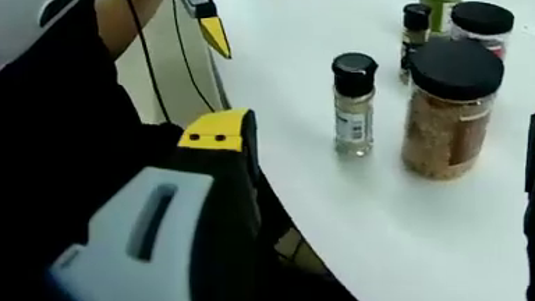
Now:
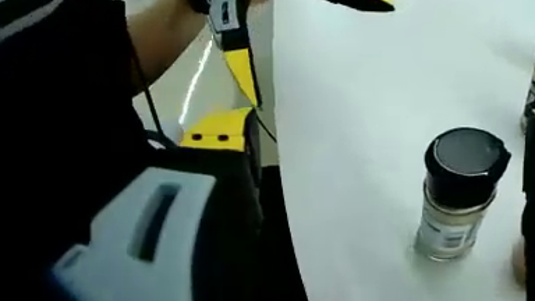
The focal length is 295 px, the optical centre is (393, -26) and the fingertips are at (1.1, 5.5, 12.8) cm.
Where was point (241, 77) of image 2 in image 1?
[218, 37]
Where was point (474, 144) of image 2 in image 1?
[358, 58]
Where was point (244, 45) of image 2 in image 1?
[209, 16]
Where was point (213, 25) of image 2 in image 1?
[188, 0]
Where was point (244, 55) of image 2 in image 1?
[215, 21]
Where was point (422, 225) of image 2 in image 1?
[337, 126]
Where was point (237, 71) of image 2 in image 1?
[214, 33]
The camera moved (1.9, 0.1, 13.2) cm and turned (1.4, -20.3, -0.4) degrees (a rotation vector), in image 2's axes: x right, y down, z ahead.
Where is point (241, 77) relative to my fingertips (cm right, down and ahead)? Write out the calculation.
Match in image 1: (218, 37)
Lens distortion: too large to triangulate
Estimated depth ~ 18.2 cm
Right of the camera ~ -10.9 cm
Down from the camera ~ 7.4 cm
From the fingertips = (right, down, depth) - fingertips = (-10.9, 7.4, 18.2) - (1.1, 5.5, 12.8) = (-12.0, 1.9, 5.4) cm
Between the fingers? no
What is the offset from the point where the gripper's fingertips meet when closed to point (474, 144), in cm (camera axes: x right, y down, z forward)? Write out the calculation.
Match in image 1: (358, 58)
Lens distortion: too large to triangulate
Estimated depth ~ 12.2 cm
Right of the camera ~ 3.9 cm
Down from the camera ~ 8.3 cm
From the fingertips = (right, down, depth) - fingertips = (3.9, 8.3, 12.2) - (1.1, 5.5, 12.8) = (2.8, 2.8, -0.6) cm
Between the fingers? no
